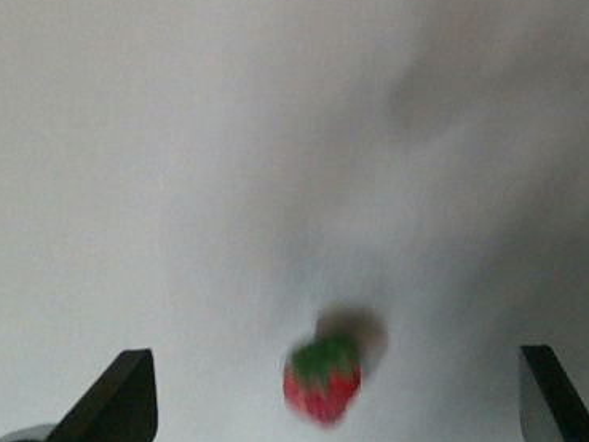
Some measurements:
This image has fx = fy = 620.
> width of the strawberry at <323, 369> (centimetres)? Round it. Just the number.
3
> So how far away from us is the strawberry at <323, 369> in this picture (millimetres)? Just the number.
241
